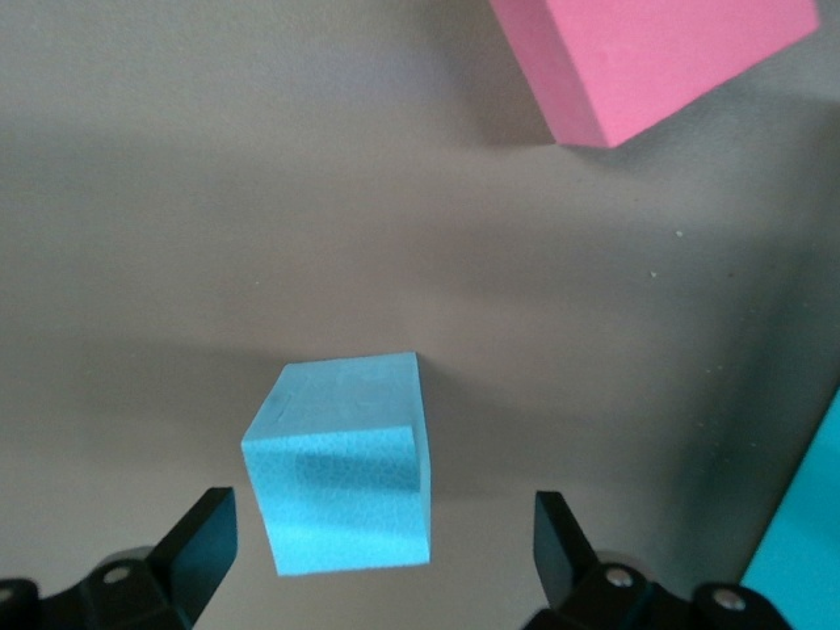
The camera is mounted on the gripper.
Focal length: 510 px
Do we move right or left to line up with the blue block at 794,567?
right
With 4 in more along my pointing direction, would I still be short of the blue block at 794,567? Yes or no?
no
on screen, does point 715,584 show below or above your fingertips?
below
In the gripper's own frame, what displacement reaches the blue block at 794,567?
right: 7.3 in, down: 2.6 in and forward: 2.5 in
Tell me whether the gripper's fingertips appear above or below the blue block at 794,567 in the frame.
above
